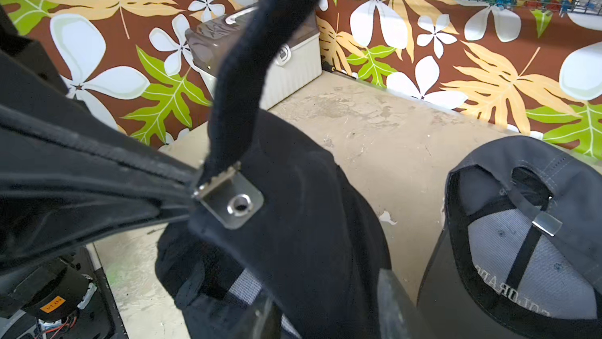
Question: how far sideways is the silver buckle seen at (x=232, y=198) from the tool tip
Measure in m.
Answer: 0.031 m left to line up with the silver buckle seen at (x=232, y=198).

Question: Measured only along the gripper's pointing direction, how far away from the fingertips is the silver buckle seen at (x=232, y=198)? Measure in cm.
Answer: The silver buckle seen at (x=232, y=198) is 0.6 cm ahead.

